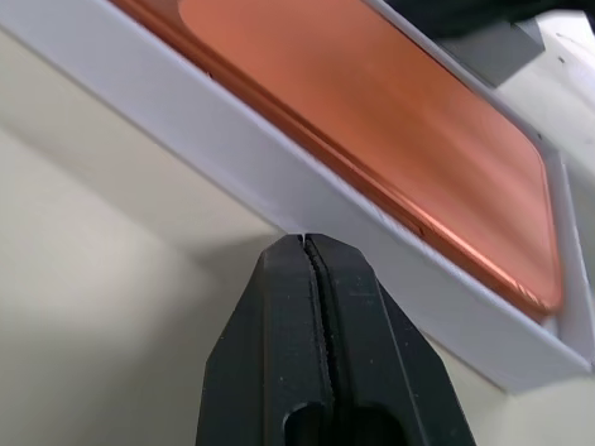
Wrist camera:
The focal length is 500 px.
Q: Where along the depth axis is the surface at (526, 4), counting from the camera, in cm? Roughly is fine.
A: 17 cm.
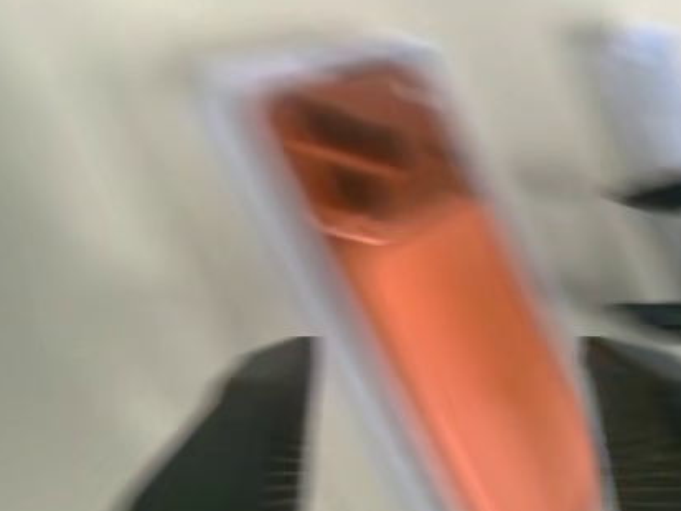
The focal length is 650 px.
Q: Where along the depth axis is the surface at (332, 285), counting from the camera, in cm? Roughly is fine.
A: 18 cm.
